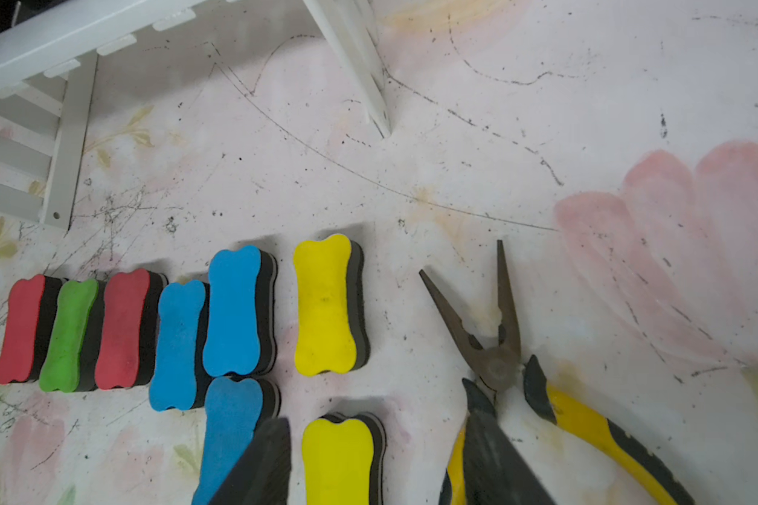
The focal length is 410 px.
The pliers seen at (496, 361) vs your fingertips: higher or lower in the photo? higher
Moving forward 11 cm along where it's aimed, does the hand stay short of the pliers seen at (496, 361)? no
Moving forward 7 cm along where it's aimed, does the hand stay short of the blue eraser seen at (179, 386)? yes
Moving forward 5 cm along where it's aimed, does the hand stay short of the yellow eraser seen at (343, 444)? yes
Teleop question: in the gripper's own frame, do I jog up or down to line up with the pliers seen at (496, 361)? down
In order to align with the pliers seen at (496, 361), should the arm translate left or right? right
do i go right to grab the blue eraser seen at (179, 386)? no
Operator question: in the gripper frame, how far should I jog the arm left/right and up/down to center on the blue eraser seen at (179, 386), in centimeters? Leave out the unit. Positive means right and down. (-11.6, 10.9)
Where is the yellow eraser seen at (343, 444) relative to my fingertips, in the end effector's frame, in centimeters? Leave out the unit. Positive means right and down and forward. (-1.5, 10.0, 6.8)
